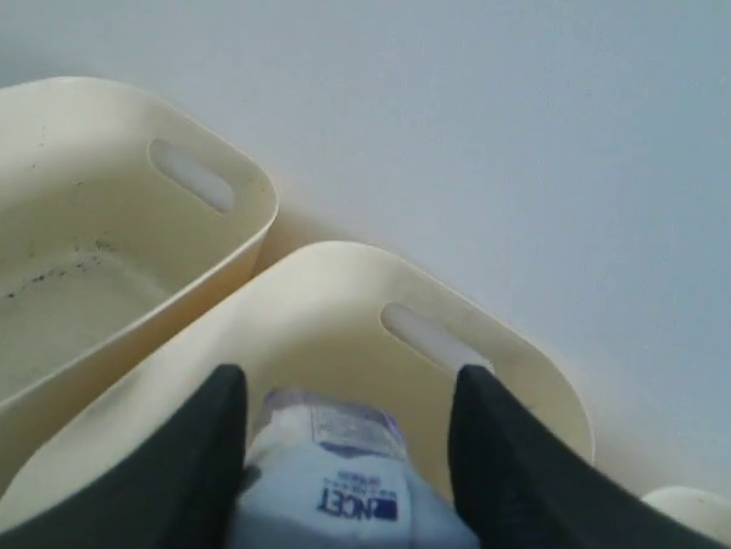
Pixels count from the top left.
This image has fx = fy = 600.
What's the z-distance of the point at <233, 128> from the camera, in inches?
approx. 15.6 in
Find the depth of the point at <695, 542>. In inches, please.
approx. 2.6 in
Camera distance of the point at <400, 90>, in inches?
approx. 12.8 in
